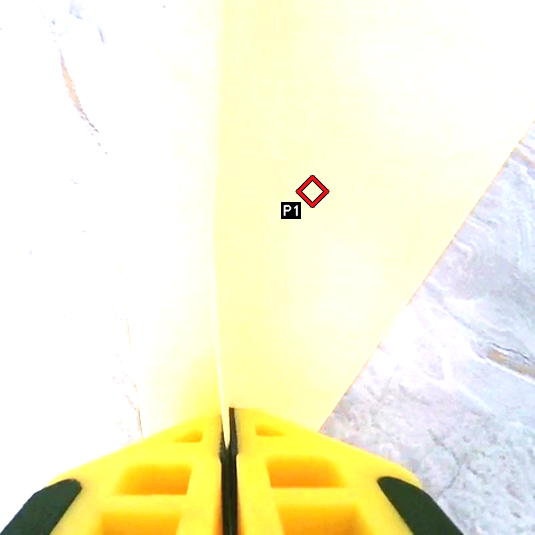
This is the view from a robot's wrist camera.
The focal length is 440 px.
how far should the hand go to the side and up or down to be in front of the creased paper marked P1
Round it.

Right 2 centimetres and up 4 centimetres

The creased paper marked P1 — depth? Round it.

Roughly 11 centimetres

